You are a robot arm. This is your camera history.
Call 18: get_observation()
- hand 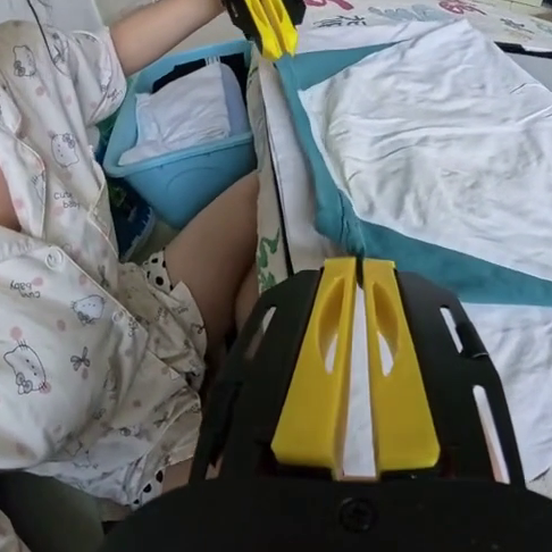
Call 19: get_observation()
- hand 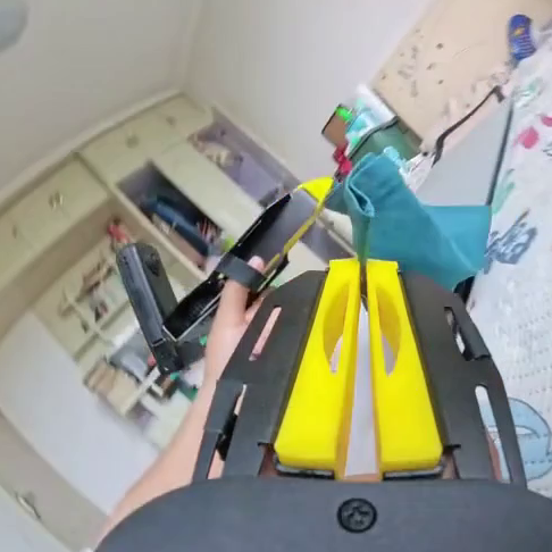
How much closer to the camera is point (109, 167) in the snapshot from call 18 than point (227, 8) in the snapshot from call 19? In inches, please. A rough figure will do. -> 80 in
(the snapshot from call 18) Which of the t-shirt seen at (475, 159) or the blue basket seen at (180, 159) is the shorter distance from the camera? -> The t-shirt
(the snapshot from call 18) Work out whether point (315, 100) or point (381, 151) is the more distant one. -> Point (315, 100)
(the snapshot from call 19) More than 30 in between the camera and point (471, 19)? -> Yes
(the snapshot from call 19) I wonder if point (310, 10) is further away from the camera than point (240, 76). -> No
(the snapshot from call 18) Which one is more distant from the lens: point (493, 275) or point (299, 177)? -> Point (299, 177)
